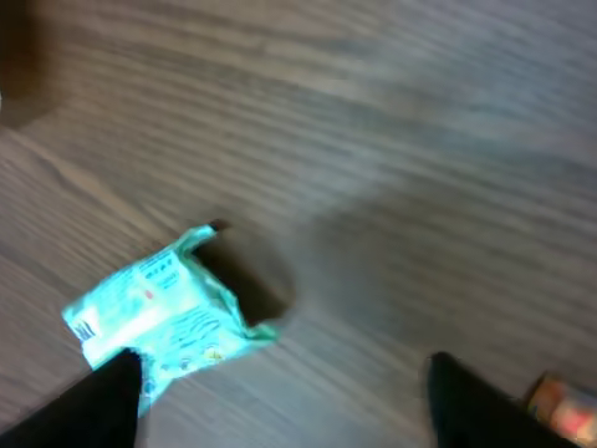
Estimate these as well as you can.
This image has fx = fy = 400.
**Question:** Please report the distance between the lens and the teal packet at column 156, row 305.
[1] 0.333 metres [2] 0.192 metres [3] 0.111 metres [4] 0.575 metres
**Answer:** 2

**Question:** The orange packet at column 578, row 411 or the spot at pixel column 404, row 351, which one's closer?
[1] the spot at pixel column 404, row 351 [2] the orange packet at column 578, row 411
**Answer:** 2

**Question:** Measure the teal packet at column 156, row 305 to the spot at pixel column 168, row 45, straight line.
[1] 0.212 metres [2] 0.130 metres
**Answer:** 2

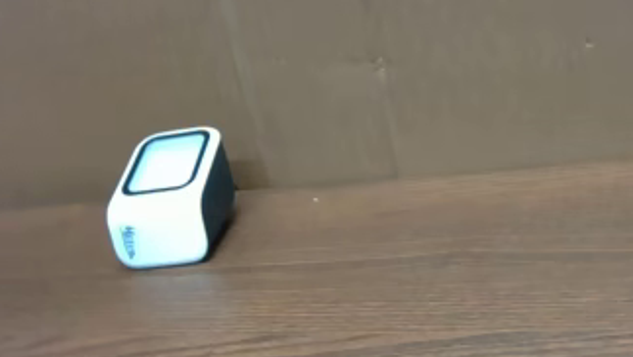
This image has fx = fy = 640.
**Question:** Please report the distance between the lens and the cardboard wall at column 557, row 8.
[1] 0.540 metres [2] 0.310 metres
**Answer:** 1

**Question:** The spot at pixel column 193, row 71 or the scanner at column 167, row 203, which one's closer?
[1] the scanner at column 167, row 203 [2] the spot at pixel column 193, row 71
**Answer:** 1

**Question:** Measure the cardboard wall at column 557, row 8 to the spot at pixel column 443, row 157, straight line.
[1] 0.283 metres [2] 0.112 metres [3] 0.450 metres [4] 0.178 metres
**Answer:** 4

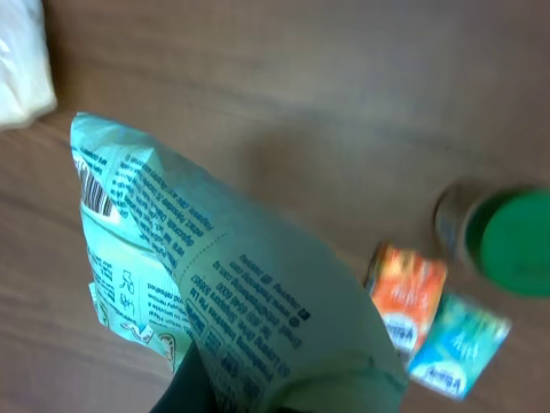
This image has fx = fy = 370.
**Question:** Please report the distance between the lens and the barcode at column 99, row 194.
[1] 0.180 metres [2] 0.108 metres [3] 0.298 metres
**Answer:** 2

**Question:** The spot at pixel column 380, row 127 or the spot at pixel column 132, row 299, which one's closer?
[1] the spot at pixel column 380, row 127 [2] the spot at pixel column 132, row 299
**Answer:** 2

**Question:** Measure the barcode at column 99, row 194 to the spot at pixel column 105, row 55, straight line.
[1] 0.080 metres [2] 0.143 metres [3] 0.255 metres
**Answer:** 3

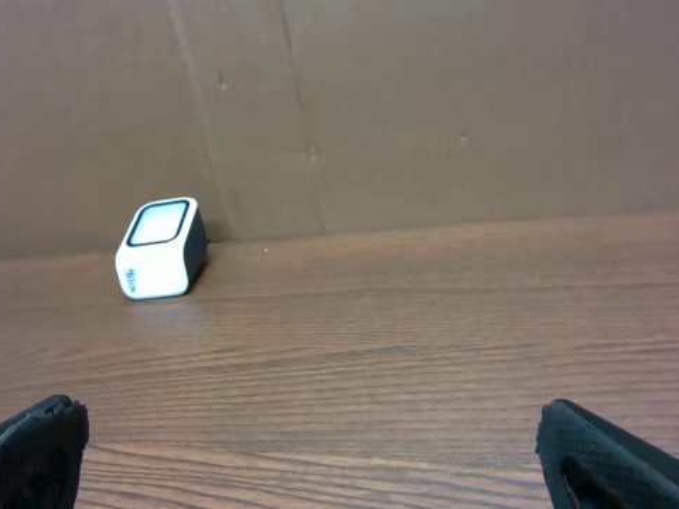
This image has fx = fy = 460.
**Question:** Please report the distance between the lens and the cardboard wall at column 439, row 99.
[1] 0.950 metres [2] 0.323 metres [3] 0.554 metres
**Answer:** 3

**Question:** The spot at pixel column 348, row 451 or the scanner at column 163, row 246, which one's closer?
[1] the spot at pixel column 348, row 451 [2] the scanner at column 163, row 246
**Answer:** 1

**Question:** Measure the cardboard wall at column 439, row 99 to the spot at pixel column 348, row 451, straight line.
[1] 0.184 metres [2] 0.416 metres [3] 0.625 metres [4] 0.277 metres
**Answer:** 2

